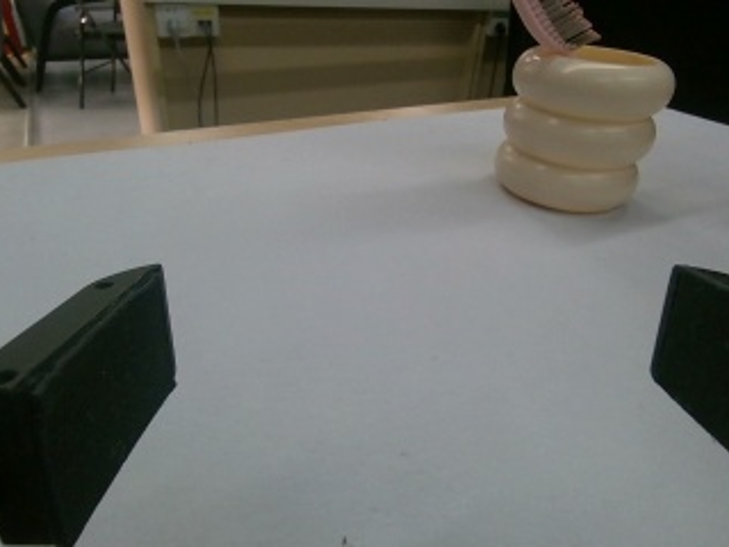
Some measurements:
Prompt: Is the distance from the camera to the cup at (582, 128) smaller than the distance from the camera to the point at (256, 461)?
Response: No

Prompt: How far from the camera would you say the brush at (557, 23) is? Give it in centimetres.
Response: 31.6 centimetres

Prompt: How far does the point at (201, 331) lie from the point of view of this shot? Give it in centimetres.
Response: 21.9 centimetres

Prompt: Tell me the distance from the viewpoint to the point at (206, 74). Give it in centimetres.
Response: 147.8 centimetres

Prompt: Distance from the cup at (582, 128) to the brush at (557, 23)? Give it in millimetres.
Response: 68 millimetres

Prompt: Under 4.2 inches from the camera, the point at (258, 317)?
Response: No

